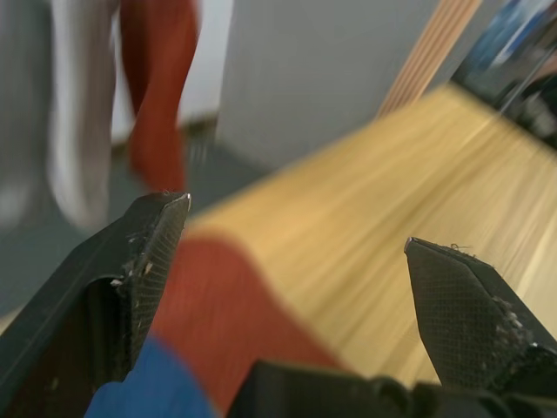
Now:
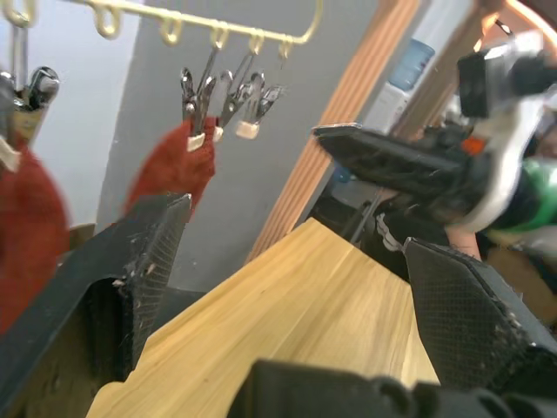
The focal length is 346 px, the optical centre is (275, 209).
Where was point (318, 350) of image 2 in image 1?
[410, 176]
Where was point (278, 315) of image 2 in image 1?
[367, 144]
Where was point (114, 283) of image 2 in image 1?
on the gripper
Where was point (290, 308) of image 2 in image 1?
[380, 139]
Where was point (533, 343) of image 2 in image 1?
on the gripper
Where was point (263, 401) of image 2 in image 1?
on the gripper
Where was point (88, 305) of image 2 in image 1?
on the gripper
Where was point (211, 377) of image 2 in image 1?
[301, 190]
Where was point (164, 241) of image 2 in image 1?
on the gripper
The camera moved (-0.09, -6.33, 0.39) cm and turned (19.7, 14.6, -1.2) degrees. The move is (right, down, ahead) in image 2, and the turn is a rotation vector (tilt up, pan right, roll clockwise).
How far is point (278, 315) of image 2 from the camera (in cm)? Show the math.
Match in image 1: (367, 144)
Lens distortion: small
With the camera's turn undone = (367, 144) rotated by (-19.7, -14.6, 1.2) degrees = (276, 266)
Parallax in y = 266 - 315 = -49 px
Pixels from centre = 266 - 209 = 57 px
Depth = (focal length * move down - pixels from centre * move ahead) / parallax = (346 * (-6.33) - 57 * 0.39) / (-49) = (-2190.18 - 22.23) / (-49) = -2212.41 / (-49) = 45.2 cm
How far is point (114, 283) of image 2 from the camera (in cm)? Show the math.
Match in image 1: it moves with the camera, so can't triangulate
Depth by eye ~ 5.8 cm
